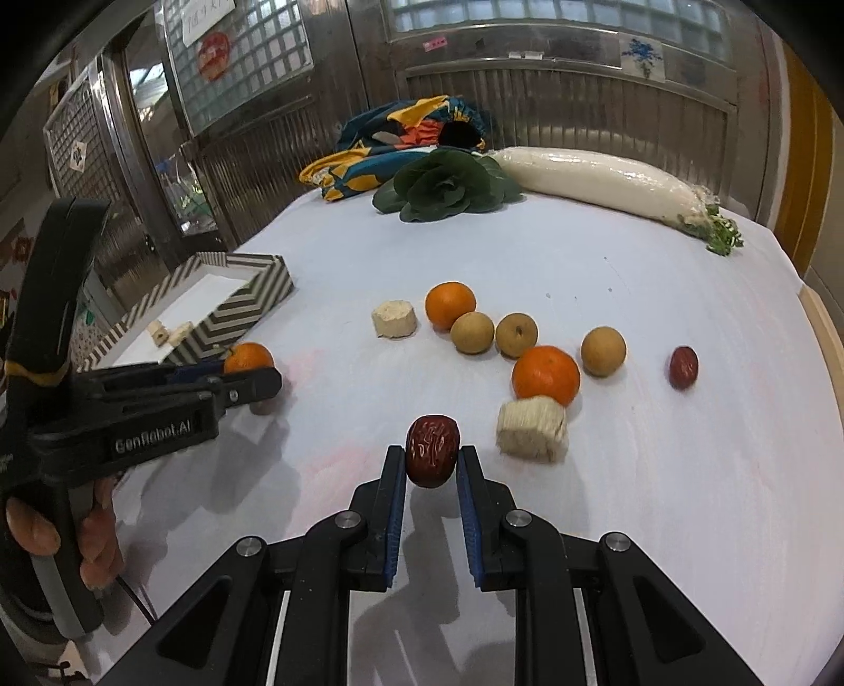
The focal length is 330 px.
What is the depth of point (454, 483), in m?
0.141
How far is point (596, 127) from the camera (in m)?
0.381
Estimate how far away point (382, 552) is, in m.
0.068
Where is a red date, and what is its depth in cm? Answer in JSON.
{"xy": [433, 449], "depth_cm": 11.4}
